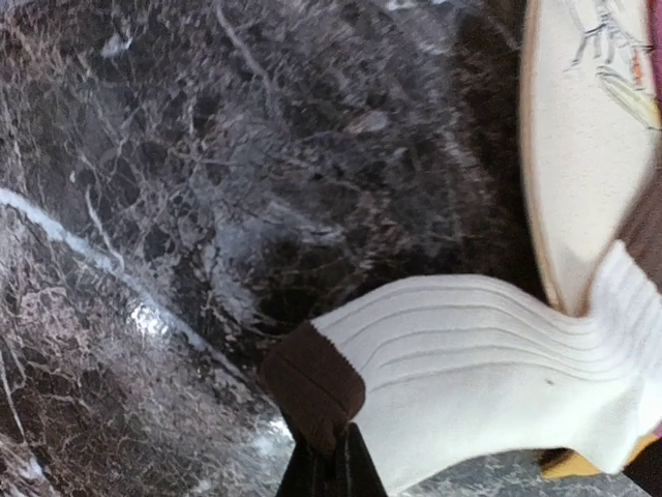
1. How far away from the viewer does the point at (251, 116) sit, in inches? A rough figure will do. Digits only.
4
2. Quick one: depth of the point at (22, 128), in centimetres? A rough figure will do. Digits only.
8
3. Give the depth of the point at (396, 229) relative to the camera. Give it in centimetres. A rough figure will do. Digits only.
10
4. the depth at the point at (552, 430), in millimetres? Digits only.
94
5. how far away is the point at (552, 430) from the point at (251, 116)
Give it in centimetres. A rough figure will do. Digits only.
14
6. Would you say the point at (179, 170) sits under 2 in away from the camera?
no
